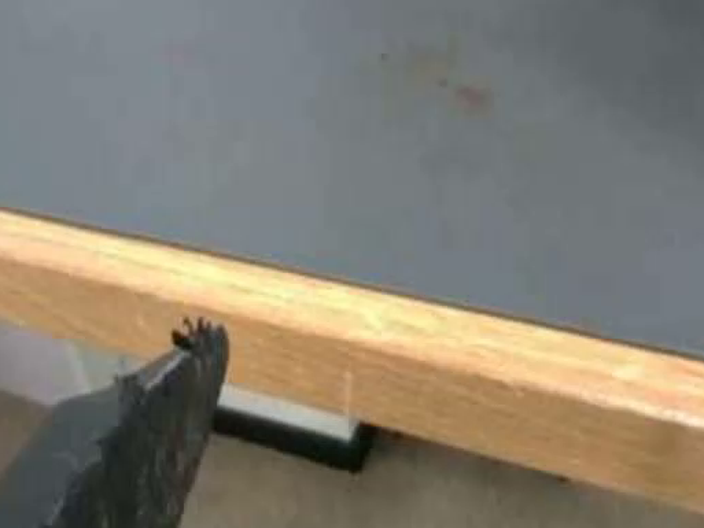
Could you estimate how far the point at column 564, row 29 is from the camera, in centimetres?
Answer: About 35.3 cm.
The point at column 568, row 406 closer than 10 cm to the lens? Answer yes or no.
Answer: No.
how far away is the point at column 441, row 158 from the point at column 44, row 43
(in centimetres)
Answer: About 23.4 cm.
